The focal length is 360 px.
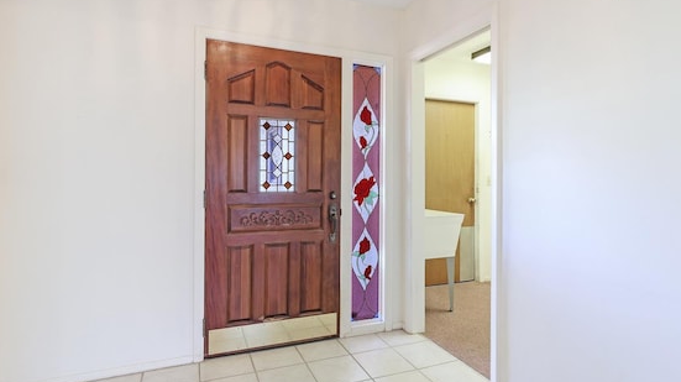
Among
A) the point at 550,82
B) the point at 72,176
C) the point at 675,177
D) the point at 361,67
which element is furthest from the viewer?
the point at 361,67

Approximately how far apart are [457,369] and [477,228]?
2278 millimetres

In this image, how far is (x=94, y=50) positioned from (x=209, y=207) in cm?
112

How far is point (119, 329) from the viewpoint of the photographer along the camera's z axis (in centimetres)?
214

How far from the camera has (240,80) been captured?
2.41 meters

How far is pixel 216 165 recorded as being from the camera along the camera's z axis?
7.74ft

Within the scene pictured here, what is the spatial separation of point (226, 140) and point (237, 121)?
15 centimetres

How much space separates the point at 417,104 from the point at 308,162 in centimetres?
96

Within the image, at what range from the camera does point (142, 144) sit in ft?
7.12

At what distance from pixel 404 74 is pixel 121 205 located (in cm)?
218

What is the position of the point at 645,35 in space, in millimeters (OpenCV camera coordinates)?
(1127, -576, 1349)

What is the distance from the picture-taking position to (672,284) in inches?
50.6

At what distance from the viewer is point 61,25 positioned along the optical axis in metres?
1.99

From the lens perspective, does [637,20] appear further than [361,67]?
No

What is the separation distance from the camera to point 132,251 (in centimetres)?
216

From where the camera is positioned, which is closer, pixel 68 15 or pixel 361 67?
pixel 68 15

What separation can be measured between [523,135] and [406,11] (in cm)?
156

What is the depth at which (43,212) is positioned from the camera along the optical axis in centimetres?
199

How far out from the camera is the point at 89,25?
2.04 meters

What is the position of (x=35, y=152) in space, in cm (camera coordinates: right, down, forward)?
(-169, -21, 197)

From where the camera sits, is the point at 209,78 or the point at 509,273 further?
the point at 209,78

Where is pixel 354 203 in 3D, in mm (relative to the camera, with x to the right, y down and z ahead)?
(103, 94, 2802)

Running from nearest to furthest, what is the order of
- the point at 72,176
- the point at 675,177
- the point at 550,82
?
the point at 675,177 < the point at 550,82 < the point at 72,176
